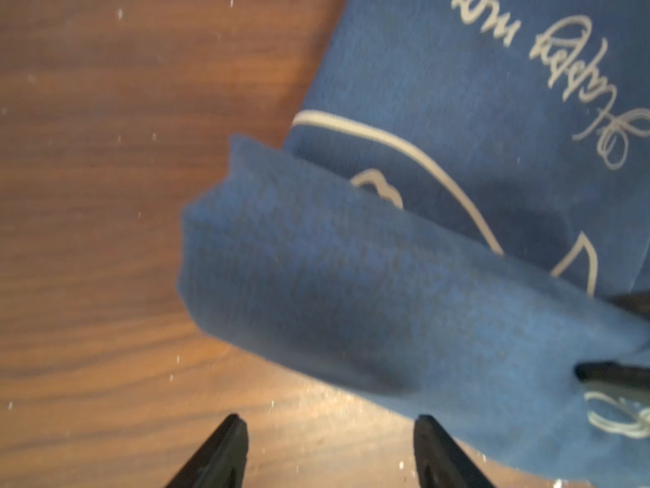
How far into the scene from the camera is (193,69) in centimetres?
12.7

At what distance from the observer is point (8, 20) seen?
0.381ft

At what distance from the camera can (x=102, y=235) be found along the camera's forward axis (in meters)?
0.128

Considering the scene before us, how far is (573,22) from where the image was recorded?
0.479 feet

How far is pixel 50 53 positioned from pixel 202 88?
2.42 inches

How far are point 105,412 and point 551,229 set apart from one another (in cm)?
25.3

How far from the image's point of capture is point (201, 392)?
0.142 meters

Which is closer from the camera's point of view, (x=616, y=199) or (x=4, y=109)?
(x=4, y=109)

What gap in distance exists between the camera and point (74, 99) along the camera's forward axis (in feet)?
0.400

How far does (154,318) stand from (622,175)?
0.265m

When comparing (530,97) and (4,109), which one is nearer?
(4,109)

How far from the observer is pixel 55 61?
0.393 feet

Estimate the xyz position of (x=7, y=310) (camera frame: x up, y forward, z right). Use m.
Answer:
(-0.029, 0.125, -0.147)

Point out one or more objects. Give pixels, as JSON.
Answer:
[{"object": "thick roll", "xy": [337, 287]}]

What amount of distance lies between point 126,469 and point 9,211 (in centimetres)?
13.1

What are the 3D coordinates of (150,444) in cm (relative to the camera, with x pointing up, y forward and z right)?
(-9.9, 14.1, -9.3)

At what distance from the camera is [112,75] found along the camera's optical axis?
12.3cm
